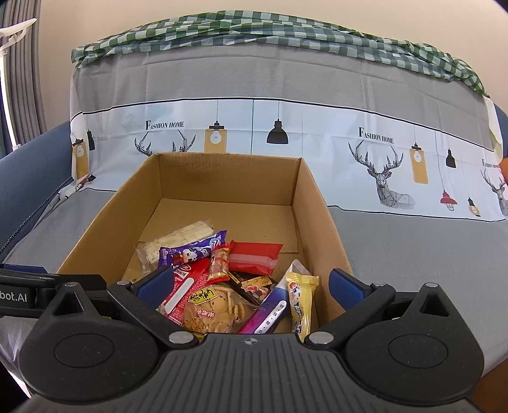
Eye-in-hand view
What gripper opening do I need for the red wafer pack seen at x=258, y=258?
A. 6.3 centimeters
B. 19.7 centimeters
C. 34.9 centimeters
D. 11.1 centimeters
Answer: A
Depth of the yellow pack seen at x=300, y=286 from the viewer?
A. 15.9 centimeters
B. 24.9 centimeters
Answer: B
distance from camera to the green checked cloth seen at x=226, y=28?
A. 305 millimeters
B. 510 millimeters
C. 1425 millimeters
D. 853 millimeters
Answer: B
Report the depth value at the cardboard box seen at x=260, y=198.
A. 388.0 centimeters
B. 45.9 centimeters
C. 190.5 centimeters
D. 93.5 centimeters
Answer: B
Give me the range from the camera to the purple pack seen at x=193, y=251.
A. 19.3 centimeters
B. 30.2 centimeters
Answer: B
